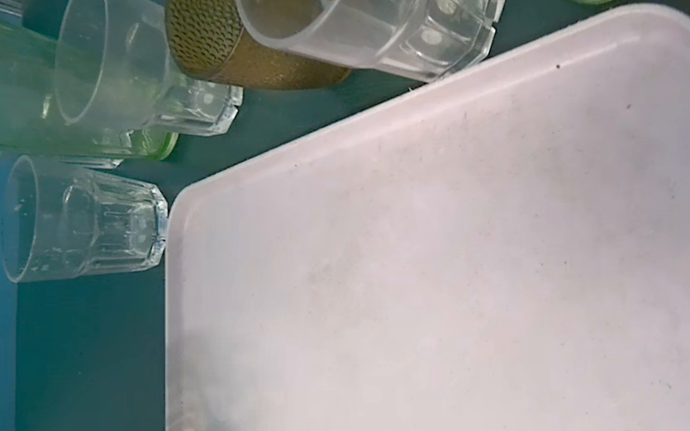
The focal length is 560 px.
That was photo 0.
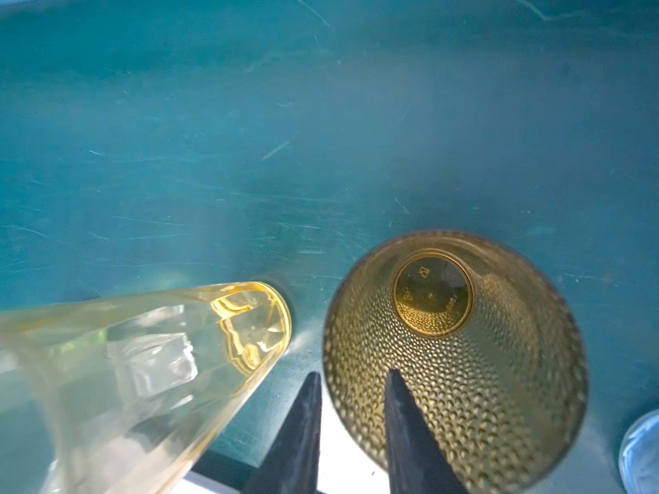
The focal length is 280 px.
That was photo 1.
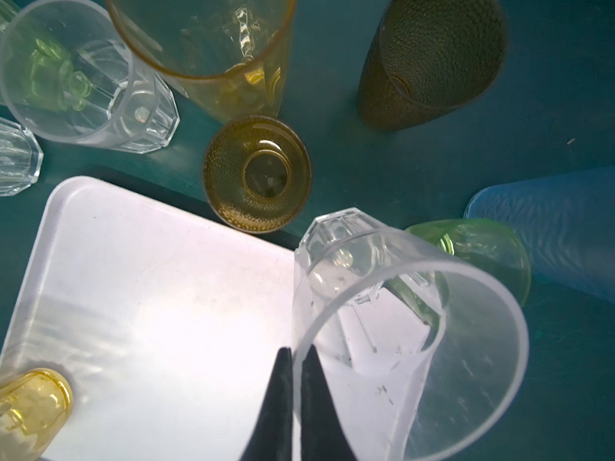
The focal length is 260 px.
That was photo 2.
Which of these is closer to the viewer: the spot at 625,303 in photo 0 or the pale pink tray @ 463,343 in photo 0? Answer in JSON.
{"answer": "spot at 625,303 in photo 0"}
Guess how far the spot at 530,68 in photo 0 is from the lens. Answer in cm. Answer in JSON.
{"answer_cm": 22.8}
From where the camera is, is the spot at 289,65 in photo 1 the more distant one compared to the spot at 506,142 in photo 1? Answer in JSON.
{"answer": true}
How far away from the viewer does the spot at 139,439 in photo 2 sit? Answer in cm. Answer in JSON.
{"answer_cm": 25.1}
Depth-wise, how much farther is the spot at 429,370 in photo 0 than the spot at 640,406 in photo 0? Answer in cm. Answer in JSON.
{"answer_cm": 7.5}
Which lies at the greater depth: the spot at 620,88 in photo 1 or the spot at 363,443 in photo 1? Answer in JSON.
{"answer": "spot at 620,88 in photo 1"}
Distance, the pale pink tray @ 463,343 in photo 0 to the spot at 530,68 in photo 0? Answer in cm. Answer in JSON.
{"answer_cm": 11.4}
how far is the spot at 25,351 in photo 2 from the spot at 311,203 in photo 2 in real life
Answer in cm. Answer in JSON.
{"answer_cm": 30.7}
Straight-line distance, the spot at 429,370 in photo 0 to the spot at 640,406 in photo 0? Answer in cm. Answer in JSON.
{"answer_cm": 9.9}
